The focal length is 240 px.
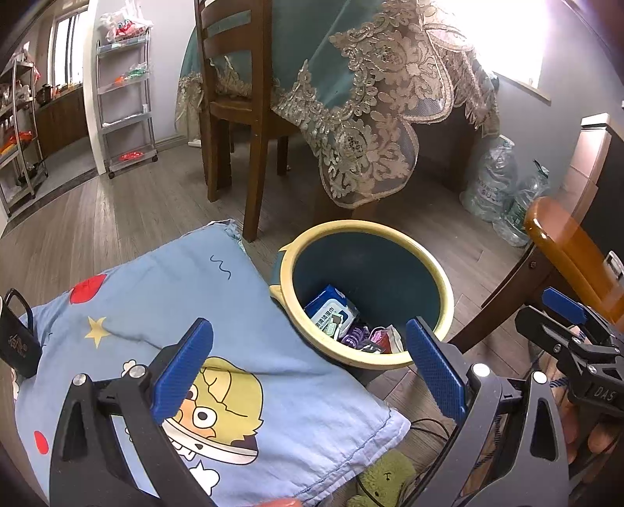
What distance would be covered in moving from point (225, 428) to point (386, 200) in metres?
1.05

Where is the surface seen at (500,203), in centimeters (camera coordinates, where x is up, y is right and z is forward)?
(27.9, 102.7, 96.0)

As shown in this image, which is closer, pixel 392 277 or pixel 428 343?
pixel 428 343

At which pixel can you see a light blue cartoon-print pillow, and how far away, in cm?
(146,309), 27.5 cm

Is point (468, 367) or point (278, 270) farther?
point (278, 270)

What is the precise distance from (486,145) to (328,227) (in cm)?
121.7

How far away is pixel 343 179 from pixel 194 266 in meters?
0.29

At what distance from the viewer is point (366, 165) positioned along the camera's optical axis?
367mm

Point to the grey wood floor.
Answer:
[98, 218]

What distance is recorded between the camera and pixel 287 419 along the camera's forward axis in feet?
0.68

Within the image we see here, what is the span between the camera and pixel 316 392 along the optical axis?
232mm

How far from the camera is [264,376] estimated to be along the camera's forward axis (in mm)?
241

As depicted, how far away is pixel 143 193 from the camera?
0.92m

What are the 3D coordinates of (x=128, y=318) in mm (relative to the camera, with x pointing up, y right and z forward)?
(-88, -253, 257)

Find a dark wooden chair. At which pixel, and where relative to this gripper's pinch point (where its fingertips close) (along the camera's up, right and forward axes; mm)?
(234, 97), offset (512, -223, 455)

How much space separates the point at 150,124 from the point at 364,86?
140.6cm

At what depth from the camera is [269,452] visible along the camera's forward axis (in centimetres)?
17.6

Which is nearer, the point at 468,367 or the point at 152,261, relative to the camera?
the point at 468,367

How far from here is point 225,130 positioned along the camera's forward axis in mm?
785

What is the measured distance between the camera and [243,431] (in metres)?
0.19
